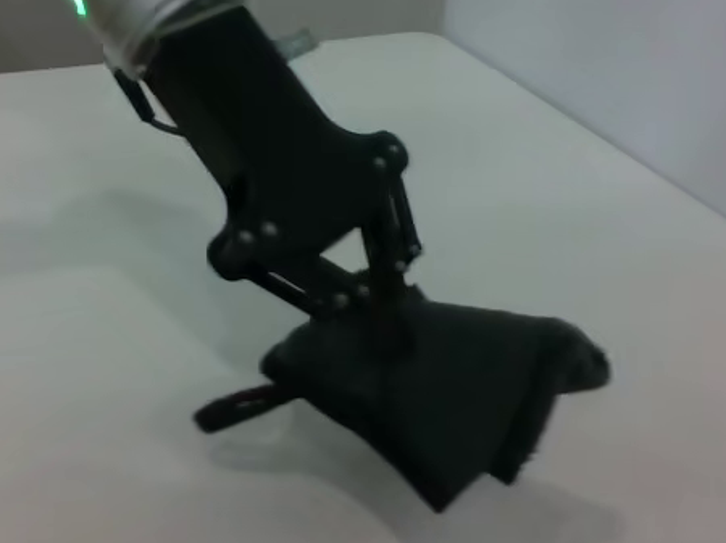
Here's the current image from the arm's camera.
Which sits further from the lens, the spot at (450, 110) or the rag near (457, 403)? Reply in plain English.
Between the rag near (457, 403) and the spot at (450, 110), the object deeper in the scene is the spot at (450, 110).
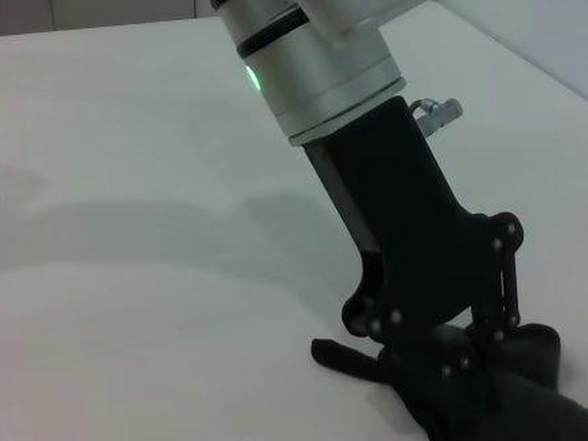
Which sits further from the lens, the spot at (236, 385) or the spot at (444, 245)? Reply in plain English.
Between the spot at (444, 245) and the spot at (236, 385), the object deeper in the scene is the spot at (236, 385).
